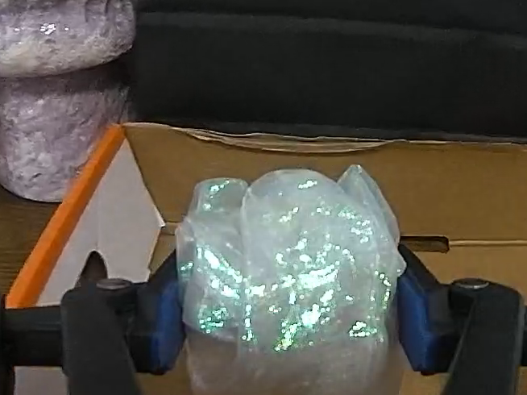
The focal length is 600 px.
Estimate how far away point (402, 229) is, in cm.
34.7
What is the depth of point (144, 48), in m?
0.323
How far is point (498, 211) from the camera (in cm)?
33.3
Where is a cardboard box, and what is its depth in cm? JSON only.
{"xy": [479, 210], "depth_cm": 33.3}
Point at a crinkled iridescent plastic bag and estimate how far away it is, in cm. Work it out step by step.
Pixel: (290, 264)
Edge pixels: (183, 298), (395, 285)
Size in pixels = sqrt((395 - 183)^2 + (298 - 285)^2) = 212 px
Physical size: about 4.3 cm
Distance = focal length * physical size / size in pixels = 600 * 4.3 / 212 = 12.2 cm
